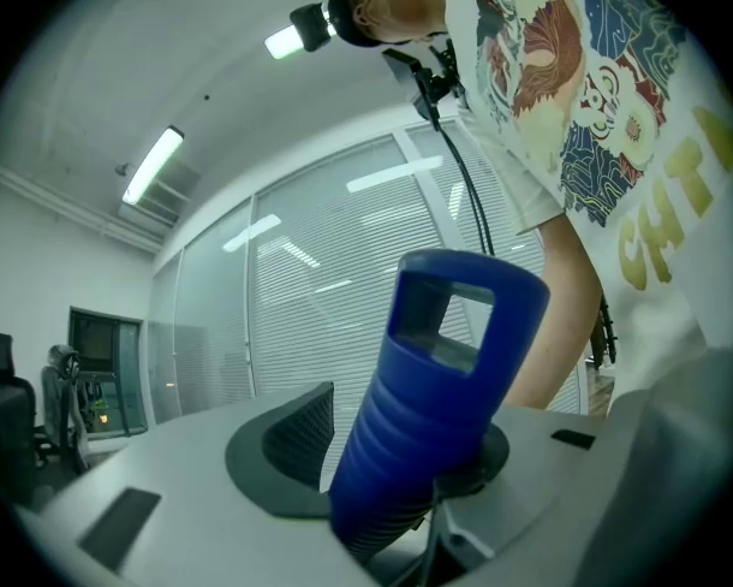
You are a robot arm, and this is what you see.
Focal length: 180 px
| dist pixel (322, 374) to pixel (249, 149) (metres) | 2.765 |
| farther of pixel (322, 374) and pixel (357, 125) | pixel (357, 125) |
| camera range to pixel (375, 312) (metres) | 0.911 |
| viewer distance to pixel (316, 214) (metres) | 1.164 |
